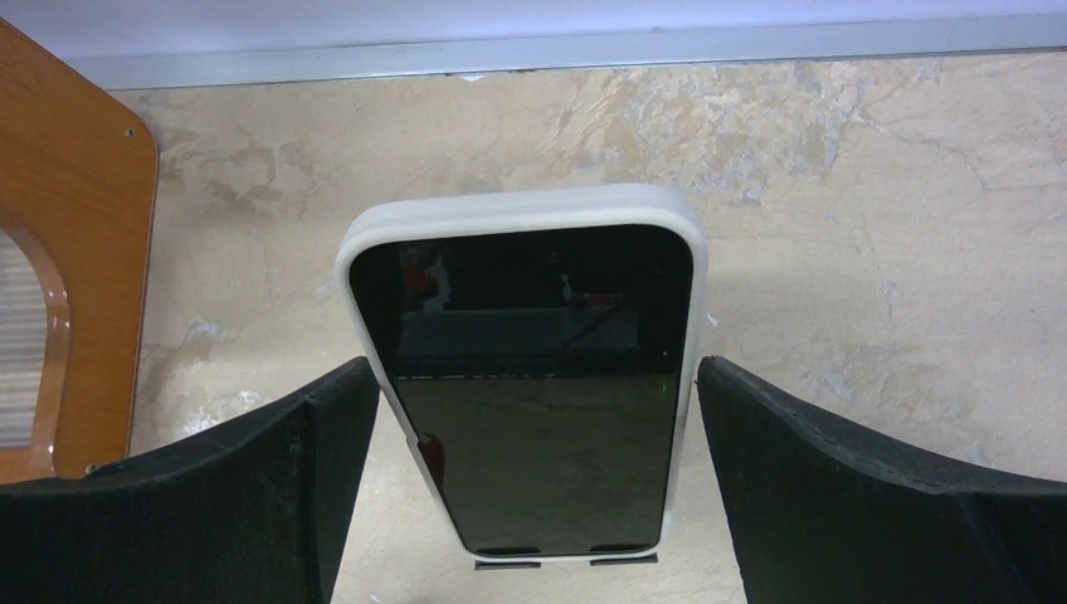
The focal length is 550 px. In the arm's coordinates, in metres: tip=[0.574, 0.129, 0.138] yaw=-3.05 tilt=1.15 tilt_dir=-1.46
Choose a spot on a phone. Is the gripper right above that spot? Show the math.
Phone: pixel (524, 292)
Going straight down, the gripper lands at: (537, 366)
Error right in the picture ≈ 0.000 m
Error up in the picture ≈ 0.008 m
Picture right, in the arm's axes = (cos(yaw), sin(yaw)) = (cos(-3.05), sin(-3.05)) = (-0.996, -0.091)
Picture up, in the arm's axes = (-sin(yaw), cos(yaw)) = (0.091, -0.996)
Move = error right * picture right + error up * picture up = 0.000 * (-0.996, -0.091) + 0.008 * (0.091, -0.996) = (0.001, -0.008) m
Goal = tip + move = (0.574, 0.129) + (0.001, -0.008) = (0.575, 0.121) m
Distance to move = sqrt(0.001^2 + (-0.008)^2) = 0.008 m
Lined up (within 0.02 m)? 0.008 < 0.02, so yes
